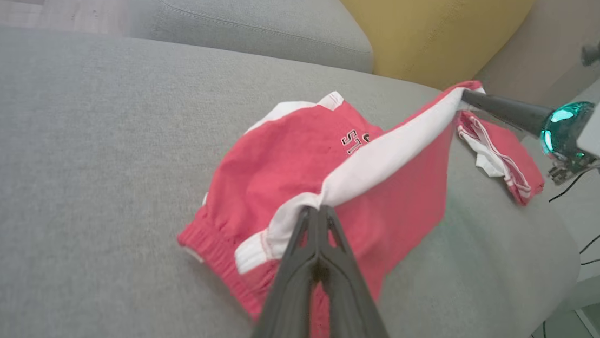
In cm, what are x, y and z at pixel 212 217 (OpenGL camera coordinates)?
(-5.9, -3.3, -18.1)

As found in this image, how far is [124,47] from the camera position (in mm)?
312

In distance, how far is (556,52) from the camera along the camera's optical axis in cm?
63.5

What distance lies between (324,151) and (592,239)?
41.78 inches

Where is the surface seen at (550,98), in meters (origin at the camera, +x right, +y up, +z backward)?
(0.713, 0.203, -0.702)

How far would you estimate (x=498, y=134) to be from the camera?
0.466 m

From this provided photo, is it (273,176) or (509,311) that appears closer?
(273,176)

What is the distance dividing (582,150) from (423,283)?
0.557 ft

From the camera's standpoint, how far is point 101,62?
0.924 feet

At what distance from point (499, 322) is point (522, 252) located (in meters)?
0.136

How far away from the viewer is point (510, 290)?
0.296 metres

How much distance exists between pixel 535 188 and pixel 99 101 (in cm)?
61.4

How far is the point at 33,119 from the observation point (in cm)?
21.3

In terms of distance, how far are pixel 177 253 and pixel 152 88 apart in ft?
0.587

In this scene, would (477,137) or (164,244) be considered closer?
(164,244)

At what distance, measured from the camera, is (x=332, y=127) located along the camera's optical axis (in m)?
0.290

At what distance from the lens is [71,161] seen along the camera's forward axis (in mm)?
201

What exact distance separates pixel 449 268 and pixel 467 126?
11.67 inches

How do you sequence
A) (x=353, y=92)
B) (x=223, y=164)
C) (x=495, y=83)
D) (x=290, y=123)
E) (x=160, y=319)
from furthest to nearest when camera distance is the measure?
1. (x=495, y=83)
2. (x=353, y=92)
3. (x=290, y=123)
4. (x=223, y=164)
5. (x=160, y=319)

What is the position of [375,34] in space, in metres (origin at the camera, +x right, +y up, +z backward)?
(0.219, 0.388, -0.777)

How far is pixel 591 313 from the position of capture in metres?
0.622

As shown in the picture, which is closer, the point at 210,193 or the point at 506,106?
the point at 210,193

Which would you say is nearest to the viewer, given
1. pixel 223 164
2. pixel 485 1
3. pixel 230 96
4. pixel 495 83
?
pixel 223 164
